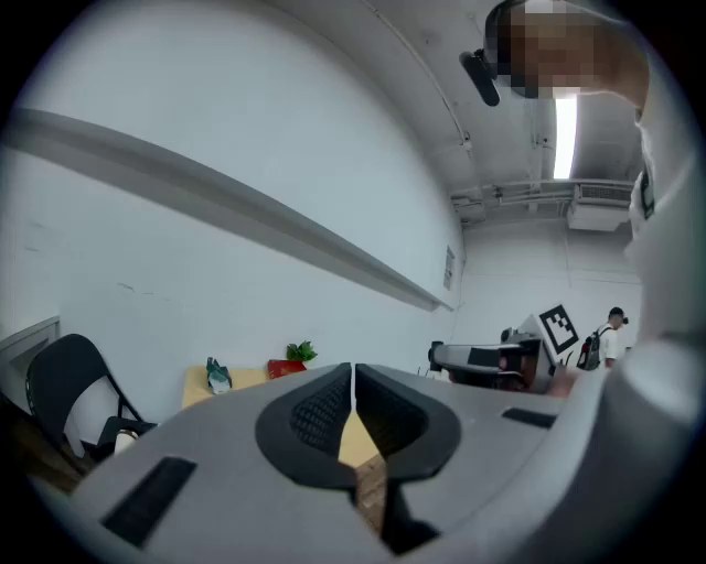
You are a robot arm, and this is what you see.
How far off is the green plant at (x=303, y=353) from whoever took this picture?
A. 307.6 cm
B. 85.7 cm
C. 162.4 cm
B
